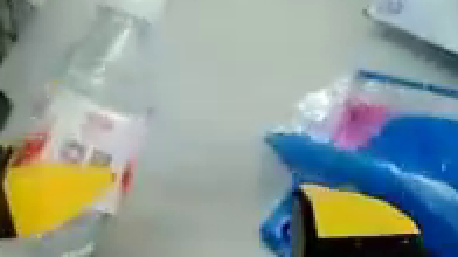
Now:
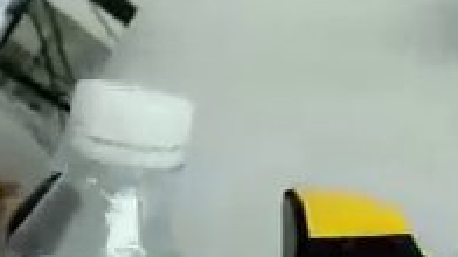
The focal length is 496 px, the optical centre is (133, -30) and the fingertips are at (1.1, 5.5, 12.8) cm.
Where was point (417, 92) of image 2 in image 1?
[285, 11]
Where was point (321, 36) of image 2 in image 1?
out of view
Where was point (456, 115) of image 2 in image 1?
[313, 29]
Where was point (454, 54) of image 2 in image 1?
out of view
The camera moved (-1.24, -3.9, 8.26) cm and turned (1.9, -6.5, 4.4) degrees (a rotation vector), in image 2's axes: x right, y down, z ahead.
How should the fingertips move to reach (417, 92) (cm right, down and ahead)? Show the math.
Match in image 1: (285, 11)
Lens distortion: too large to triangulate
Depth by eye ~ 24.4 cm
Right of the camera ~ 16.2 cm
Down from the camera ~ 7.0 cm
From the fingertips = (right, down, depth) - fingertips = (16.2, 7.0, 24.4) - (1.1, 5.5, 12.8) = (15.1, 1.5, 11.6) cm
If I closed now, would that point be between the fingertips? no
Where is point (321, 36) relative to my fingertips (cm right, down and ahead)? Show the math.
Match in image 1: out of view, so can't triangulate
Depth by eye ~ 33.8 cm
Right of the camera ~ 13.5 cm
Down from the camera ~ 4.8 cm
From the fingertips = (right, down, depth) - fingertips = (13.5, 4.8, 33.8) - (1.1, 5.5, 12.8) = (12.4, -0.7, 21.0) cm
If I closed now, would that point be between the fingertips? no
